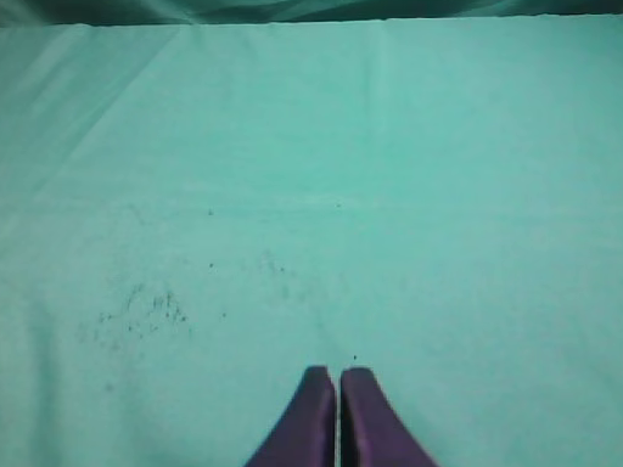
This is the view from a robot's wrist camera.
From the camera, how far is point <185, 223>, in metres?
Approximately 0.394 metres.
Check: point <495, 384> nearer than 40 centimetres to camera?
yes
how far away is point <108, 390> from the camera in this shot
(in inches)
Somewhere near 11.6 inches.
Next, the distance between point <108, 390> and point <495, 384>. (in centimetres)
About 18.3 centimetres apart.
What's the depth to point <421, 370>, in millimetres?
Its depth is about 280 millimetres.
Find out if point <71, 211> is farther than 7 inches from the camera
yes
